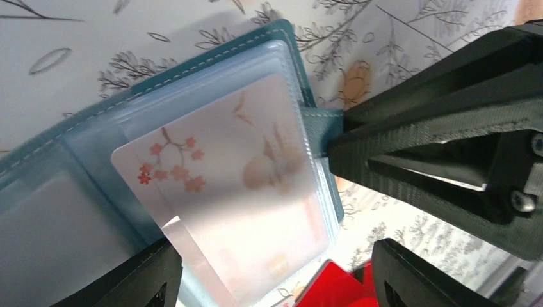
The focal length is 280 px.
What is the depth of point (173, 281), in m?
0.094
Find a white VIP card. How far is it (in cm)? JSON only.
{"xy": [216, 172], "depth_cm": 8.7}
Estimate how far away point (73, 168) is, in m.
0.078
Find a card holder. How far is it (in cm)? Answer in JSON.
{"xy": [66, 195], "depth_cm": 8.0}
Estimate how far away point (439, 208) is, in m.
0.101
